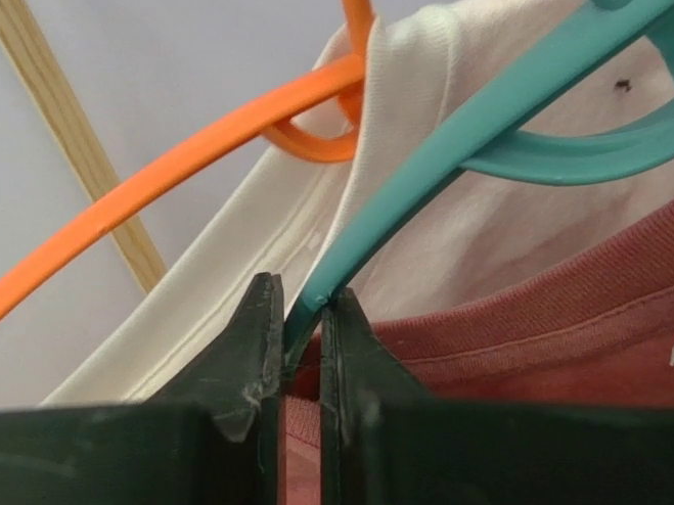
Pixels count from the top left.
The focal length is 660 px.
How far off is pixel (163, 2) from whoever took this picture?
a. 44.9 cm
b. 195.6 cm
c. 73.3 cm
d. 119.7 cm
a

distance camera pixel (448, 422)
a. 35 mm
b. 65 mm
a

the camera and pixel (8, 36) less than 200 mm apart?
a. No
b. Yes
a

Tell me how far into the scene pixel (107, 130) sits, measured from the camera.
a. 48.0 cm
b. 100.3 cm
a

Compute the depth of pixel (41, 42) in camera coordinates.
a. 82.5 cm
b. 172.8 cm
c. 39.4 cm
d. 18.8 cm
c

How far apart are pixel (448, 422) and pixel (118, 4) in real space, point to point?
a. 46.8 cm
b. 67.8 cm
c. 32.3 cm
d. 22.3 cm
a

